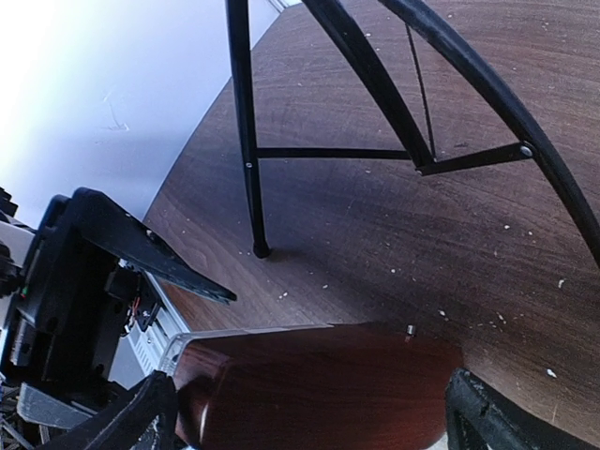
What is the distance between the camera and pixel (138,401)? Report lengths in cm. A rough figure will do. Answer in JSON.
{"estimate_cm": 7}

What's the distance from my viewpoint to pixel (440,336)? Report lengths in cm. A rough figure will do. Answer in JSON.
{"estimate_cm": 23}

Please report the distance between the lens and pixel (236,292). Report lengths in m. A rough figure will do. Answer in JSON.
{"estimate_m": 0.39}

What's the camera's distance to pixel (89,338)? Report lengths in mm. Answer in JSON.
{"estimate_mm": 134}

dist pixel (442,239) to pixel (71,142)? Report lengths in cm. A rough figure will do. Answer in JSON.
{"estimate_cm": 70}

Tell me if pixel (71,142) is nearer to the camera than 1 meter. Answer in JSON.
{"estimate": true}

